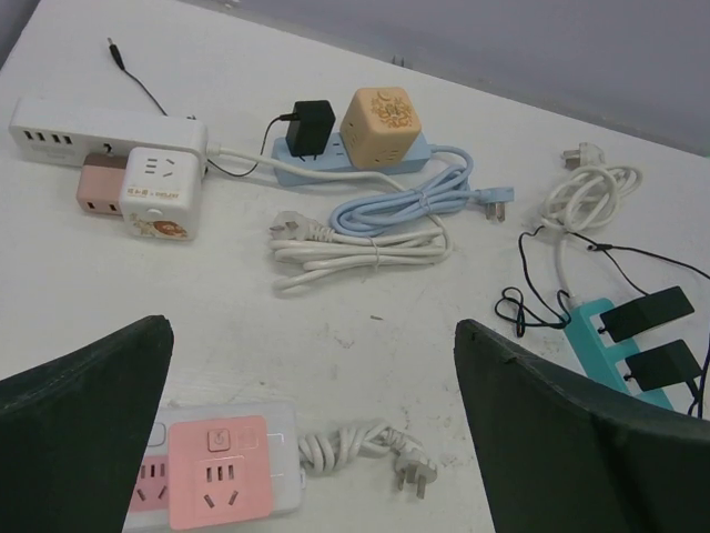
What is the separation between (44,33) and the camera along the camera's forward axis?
0.482m

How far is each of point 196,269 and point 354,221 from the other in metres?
0.156

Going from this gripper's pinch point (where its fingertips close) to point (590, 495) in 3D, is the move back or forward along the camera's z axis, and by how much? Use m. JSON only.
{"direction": "back", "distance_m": 0.076}

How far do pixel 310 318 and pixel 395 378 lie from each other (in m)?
0.094

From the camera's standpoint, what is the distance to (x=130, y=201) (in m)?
0.369

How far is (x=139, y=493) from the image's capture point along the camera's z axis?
306 mm

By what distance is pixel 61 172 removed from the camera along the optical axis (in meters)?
0.420

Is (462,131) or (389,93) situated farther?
(462,131)

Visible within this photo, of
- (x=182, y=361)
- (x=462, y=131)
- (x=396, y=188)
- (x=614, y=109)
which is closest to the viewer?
(x=182, y=361)

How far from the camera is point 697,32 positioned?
618mm

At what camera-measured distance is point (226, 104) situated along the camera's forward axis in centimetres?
51.4

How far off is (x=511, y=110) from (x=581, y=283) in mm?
255

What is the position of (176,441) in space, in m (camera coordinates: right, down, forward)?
(-0.105, 0.103, 0.276)

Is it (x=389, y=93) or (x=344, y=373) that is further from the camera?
(x=389, y=93)

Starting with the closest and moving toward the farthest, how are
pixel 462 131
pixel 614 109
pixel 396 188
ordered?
pixel 396 188, pixel 462 131, pixel 614 109

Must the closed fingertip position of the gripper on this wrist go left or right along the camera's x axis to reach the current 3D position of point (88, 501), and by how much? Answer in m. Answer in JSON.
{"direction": "left", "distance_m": 0.043}

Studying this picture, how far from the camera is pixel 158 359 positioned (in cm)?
13.6

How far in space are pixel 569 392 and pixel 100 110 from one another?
432 millimetres

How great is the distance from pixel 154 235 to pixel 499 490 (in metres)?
0.375

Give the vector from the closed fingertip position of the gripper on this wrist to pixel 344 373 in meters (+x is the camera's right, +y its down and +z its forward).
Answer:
(0.004, 0.075, 0.272)

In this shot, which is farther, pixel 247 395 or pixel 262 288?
pixel 262 288

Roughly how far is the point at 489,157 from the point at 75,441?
0.582 metres

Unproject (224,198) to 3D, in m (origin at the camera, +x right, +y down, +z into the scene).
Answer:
(-0.127, -0.066, 0.461)

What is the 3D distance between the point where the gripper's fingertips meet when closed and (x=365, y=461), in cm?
28.5

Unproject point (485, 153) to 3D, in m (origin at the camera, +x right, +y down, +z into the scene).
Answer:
(0.160, -0.139, 0.604)

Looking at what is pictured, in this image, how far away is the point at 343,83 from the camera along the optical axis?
1.912 feet

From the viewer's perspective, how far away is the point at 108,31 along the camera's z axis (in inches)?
20.03
